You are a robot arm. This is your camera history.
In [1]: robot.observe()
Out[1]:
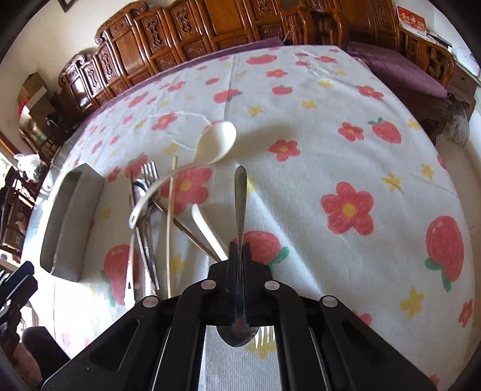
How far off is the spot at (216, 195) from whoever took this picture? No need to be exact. The camera's distance to the spot at (216, 195) comes out to 196 millimetres.
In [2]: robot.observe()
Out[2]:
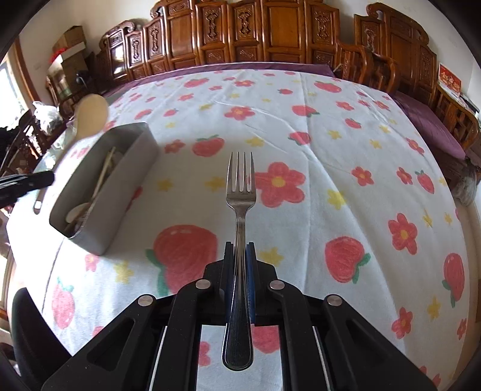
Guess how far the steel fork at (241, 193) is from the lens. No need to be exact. The steel fork at (241, 193) is at a depth of 149 millimetres.
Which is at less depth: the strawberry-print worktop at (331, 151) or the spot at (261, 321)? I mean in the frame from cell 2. Weighing the strawberry-print worktop at (331, 151) against the spot at (261, 321) for camera distance, the nearer is the spot at (261, 321).
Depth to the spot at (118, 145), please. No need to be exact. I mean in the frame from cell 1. The camera is separated from the spot at (118, 145) by 331 millimetres.
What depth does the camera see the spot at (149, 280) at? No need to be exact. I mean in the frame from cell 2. The depth of the spot at (149, 280) is 167 millimetres.
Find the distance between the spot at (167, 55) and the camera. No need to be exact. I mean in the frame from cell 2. The camera is separated from the spot at (167, 55) by 980 millimetres.
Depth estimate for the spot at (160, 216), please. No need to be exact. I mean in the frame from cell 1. Relative to the camera, the spot at (160, 216) sits at a depth of 204 millimetres.
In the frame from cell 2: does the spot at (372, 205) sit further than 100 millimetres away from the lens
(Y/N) Y
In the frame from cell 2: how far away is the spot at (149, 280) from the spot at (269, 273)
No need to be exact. The vector from the spot at (269, 273) to the spot at (149, 280) has a length of 141 millimetres.
